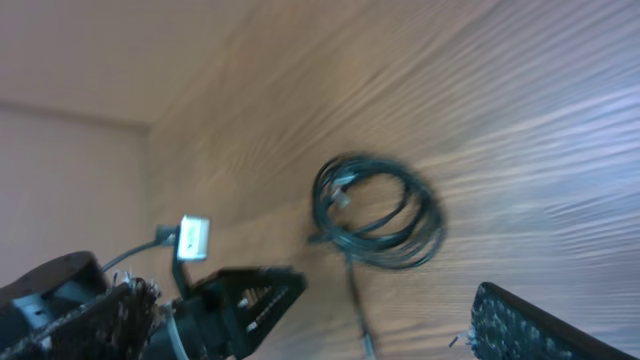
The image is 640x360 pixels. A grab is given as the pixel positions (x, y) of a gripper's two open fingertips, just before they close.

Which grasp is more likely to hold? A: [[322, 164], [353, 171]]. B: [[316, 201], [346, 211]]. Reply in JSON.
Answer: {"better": "B", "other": "finger_hits_object"}

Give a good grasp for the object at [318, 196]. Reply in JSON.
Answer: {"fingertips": [[309, 191], [349, 205]]}

